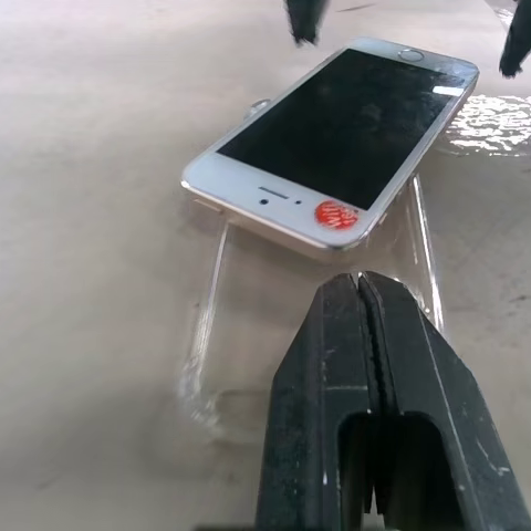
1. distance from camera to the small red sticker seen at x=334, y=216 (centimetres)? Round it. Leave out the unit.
11
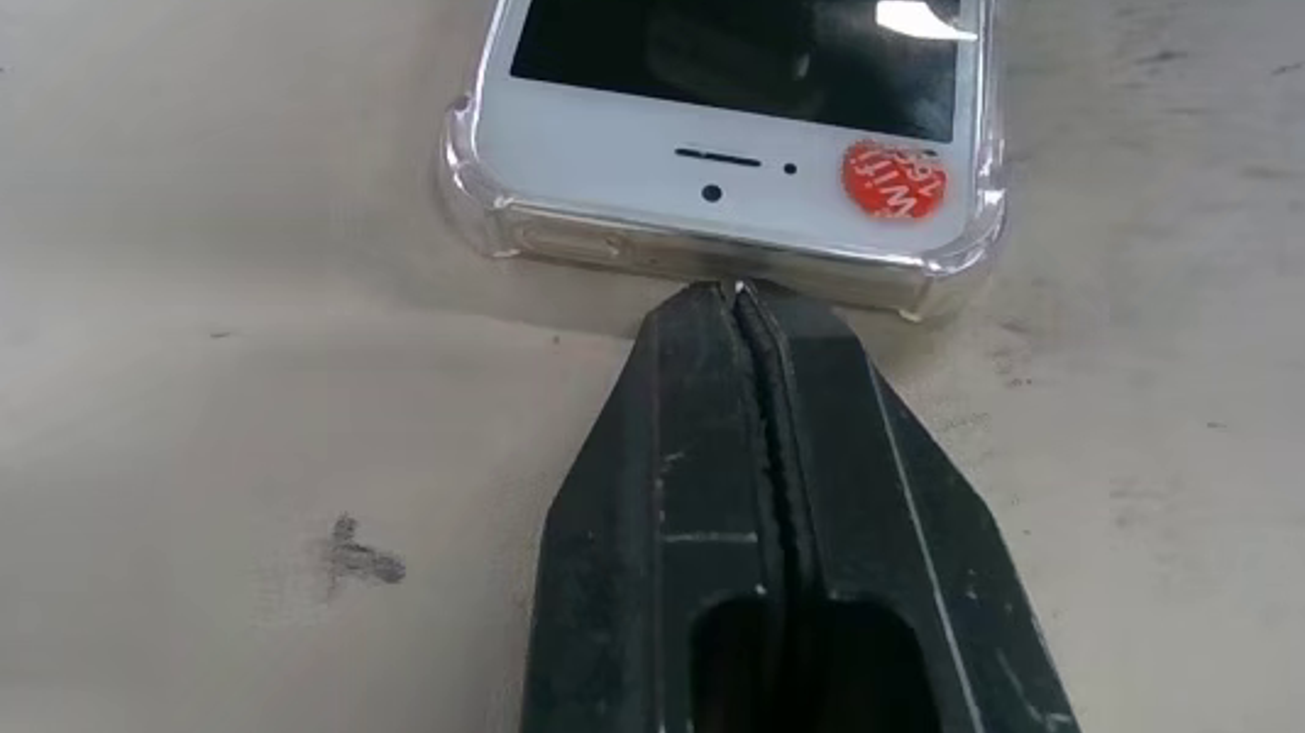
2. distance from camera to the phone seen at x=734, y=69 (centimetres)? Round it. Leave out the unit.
11
